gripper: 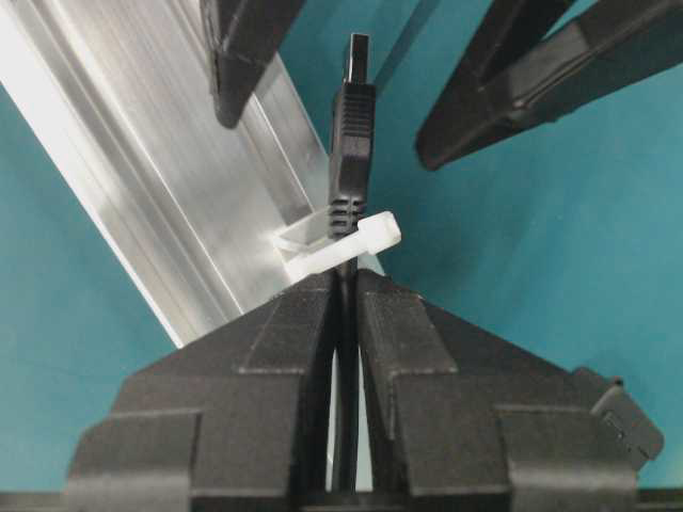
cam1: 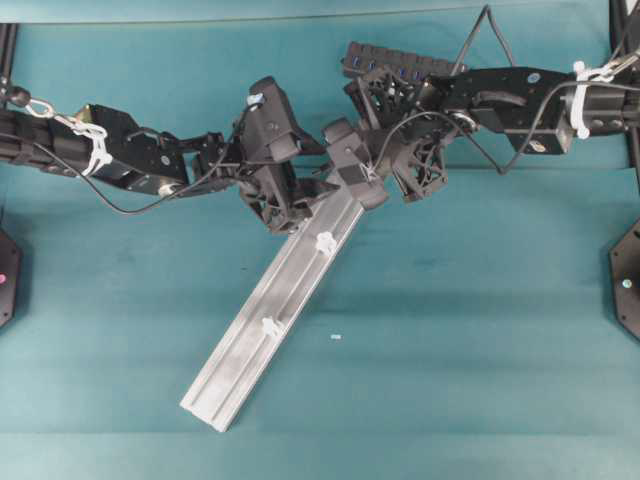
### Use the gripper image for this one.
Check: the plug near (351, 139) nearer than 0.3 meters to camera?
yes

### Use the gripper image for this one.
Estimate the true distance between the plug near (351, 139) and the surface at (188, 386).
0.064 meters

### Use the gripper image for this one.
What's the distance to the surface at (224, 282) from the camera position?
0.180 meters

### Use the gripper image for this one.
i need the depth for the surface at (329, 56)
0.204 meters

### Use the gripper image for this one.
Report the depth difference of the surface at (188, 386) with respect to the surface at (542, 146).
-0.154 meters

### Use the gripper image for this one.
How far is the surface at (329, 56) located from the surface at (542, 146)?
0.085 meters

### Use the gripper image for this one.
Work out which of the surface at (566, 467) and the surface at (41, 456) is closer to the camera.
the surface at (566, 467)

